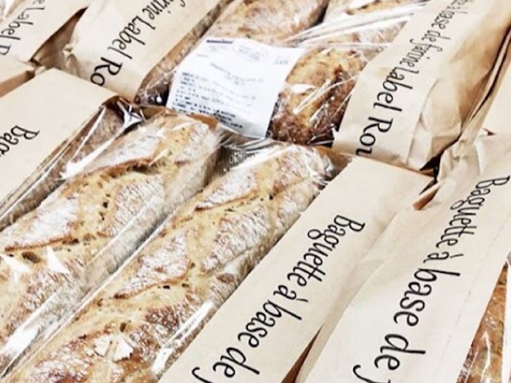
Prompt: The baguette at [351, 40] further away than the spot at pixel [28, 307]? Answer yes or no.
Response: yes

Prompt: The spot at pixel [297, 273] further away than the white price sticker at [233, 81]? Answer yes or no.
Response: no

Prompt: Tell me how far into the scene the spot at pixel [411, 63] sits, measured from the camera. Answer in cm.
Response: Its depth is about 130.1 centimeters.

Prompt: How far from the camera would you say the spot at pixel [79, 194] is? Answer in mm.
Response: It's about 1224 millimeters away.

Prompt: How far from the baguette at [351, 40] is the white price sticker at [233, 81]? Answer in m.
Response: Approximately 0.120 meters.

